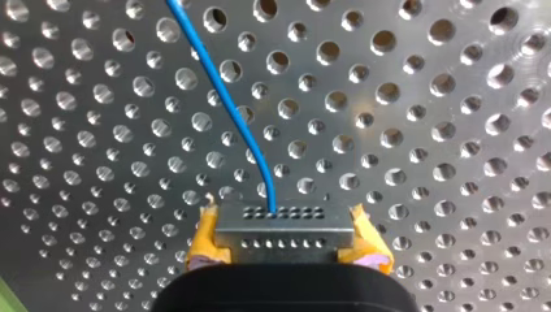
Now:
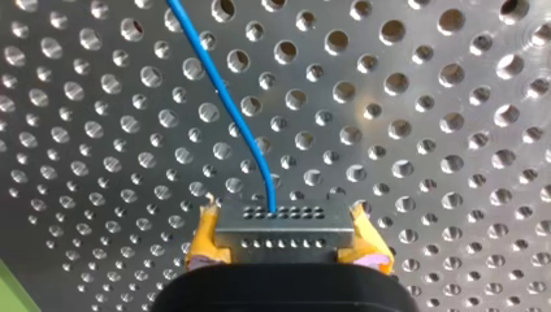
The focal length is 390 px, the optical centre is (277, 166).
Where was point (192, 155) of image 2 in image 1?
[186, 164]
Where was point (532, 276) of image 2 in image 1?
[525, 282]
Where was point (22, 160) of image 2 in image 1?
[14, 170]
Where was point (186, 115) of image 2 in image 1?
[179, 124]
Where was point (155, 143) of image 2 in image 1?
[148, 152]
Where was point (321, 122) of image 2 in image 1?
[314, 131]
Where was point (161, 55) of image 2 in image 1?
[154, 65]
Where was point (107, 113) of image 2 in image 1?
[99, 123]
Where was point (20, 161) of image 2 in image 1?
[12, 171]
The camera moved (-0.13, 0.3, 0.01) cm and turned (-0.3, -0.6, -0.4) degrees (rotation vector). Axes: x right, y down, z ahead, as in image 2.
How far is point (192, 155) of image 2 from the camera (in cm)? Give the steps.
In image 1: (186, 164)
Lens distortion: small
Corrected for the turn = (186, 164) rotated by (0.3, 0.6, 0.4) degrees = (190, 161)
Disparity in y = 161 - 155 = 6 px, too small to triangulate
Depth by eye ≈ 19.0 cm
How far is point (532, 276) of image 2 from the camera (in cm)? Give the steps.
In image 1: (525, 282)
Lens distortion: small
Corrected for the turn = (525, 282) rotated by (0.3, 0.6, 0.4) degrees = (530, 282)
Disparity in y = 282 - 276 = 6 px, too small to triangulate
Depth by eye ≈ 19.7 cm
